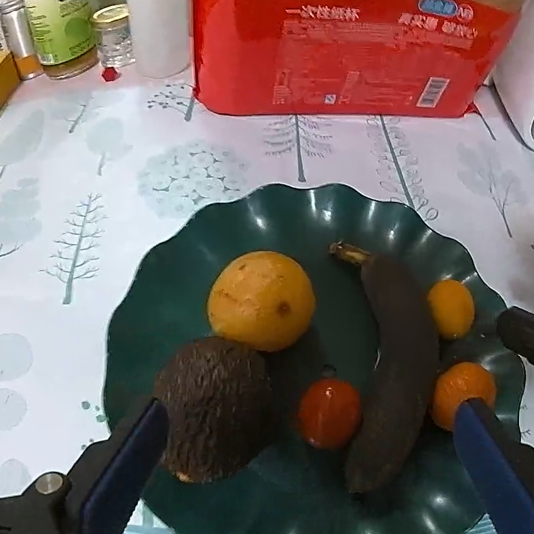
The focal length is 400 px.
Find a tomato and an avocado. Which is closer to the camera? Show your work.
Tomato: at (327, 413), depth ≈ 18.5 cm
Avocado: at (215, 408), depth ≈ 15.9 cm
Comparison: 15.9 < 18.5
Answer: avocado
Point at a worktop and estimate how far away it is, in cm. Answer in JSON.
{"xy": [49, 219], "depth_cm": 25.7}
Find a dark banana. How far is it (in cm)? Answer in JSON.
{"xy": [396, 367], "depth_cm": 20.0}
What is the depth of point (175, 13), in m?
0.30
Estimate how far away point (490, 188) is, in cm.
33.0
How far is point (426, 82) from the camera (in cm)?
31.8
